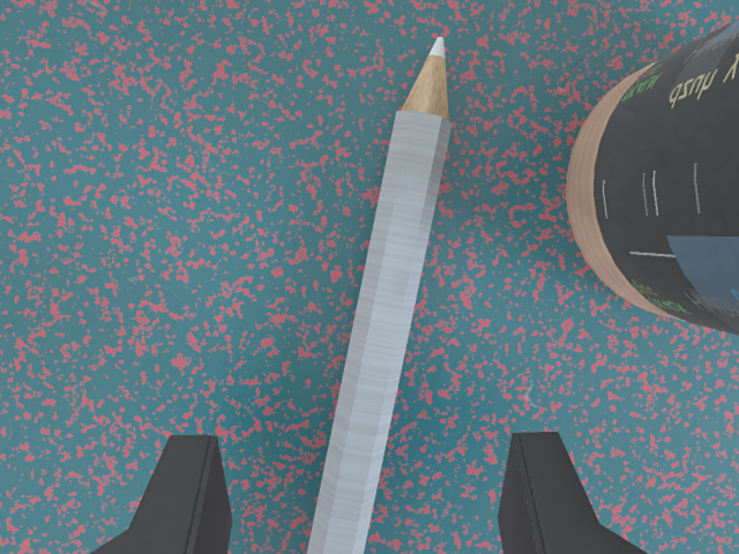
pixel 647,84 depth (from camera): 4.6 inches
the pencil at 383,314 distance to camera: 5.2 inches
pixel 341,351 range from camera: 5.6 inches
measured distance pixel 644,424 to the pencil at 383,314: 2.3 inches
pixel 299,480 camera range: 5.6 inches
